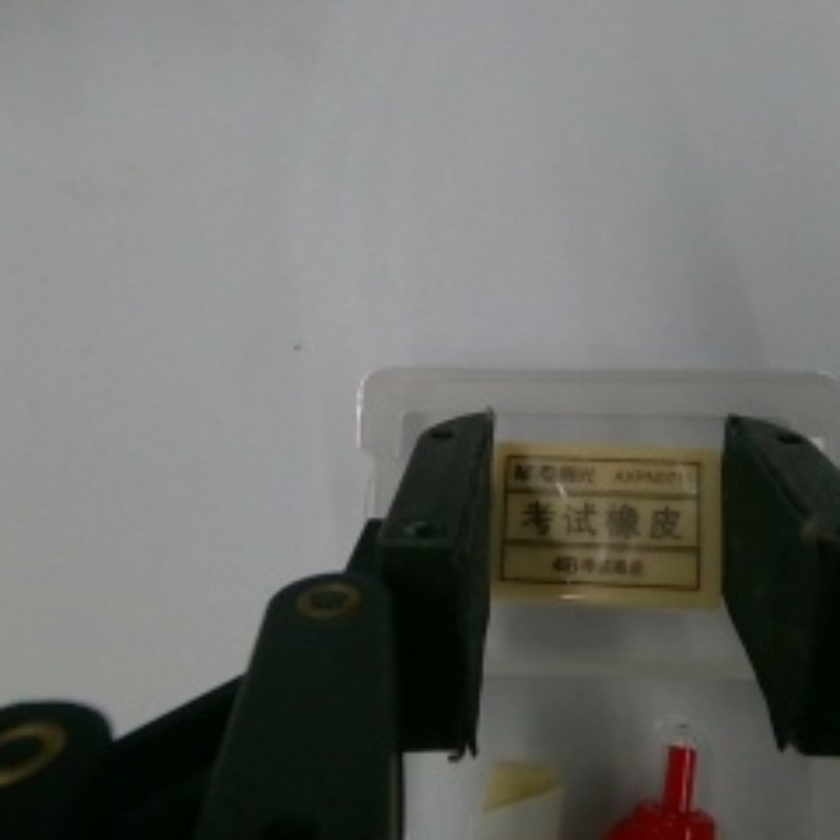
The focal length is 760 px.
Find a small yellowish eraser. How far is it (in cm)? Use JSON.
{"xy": [607, 512], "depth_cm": 9.5}
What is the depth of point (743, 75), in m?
0.15
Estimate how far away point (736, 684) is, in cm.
12.2
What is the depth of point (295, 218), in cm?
14.3
